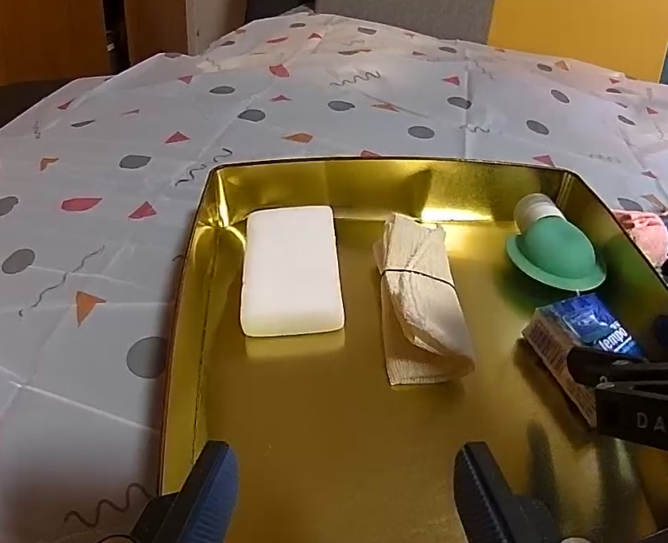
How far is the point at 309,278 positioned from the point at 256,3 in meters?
1.066

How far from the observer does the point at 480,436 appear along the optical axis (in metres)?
0.237

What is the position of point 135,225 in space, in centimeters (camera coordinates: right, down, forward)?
(-15.2, -3.7, 36.4)

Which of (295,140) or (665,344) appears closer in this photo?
(665,344)

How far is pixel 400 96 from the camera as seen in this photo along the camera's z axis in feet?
1.873

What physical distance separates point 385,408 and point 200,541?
0.176 metres

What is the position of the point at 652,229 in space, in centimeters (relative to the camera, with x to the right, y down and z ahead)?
(24.3, -3.8, 32.9)

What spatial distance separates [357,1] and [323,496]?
1.024 metres

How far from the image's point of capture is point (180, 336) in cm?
22.5

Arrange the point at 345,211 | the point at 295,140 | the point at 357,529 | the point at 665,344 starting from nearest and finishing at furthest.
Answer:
the point at 357,529 < the point at 665,344 < the point at 345,211 < the point at 295,140

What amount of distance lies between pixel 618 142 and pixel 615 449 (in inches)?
19.69

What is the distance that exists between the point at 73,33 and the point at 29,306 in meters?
0.932

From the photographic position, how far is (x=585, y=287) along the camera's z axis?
0.295 meters

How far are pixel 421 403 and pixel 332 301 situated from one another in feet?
0.247

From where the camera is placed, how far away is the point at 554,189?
1.191ft

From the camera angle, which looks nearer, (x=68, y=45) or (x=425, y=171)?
(x=425, y=171)

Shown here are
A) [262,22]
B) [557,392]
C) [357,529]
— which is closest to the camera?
[357,529]

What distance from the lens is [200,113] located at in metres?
0.521

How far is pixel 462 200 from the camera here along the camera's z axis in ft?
1.211

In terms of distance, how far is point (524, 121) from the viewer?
0.568 meters

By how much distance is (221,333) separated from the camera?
28.3cm

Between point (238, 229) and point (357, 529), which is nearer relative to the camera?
point (357, 529)

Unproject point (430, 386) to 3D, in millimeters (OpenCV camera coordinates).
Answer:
(52, 61, 260)
